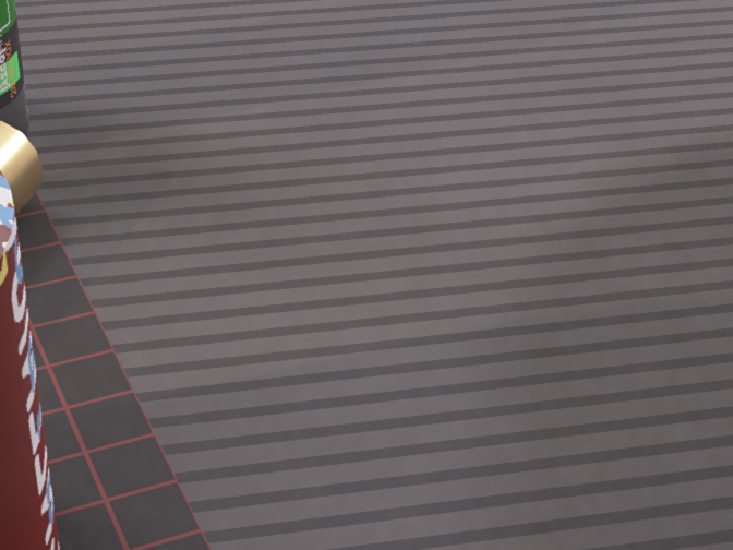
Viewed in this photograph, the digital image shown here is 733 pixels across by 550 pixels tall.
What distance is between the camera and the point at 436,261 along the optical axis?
1.373ft

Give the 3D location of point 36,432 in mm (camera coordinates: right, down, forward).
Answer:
(-61, 29, 290)

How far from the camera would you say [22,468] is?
0.927 ft

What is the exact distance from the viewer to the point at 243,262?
0.416 meters

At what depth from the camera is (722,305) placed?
406 millimetres

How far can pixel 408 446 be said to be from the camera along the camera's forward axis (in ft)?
1.177

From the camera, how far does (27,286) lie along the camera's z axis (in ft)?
1.328

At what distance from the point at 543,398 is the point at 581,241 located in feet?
0.226

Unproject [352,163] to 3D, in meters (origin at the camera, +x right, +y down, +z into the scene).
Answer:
(-0.004, -0.033, 0.458)

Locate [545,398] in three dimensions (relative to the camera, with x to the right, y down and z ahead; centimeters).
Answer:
(4.3, 3.0, 37.3)

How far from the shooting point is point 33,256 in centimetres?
41.5

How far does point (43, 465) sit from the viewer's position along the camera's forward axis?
296 mm

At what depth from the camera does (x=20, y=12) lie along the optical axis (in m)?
0.530

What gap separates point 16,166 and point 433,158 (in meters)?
0.122

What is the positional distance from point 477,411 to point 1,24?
178 millimetres
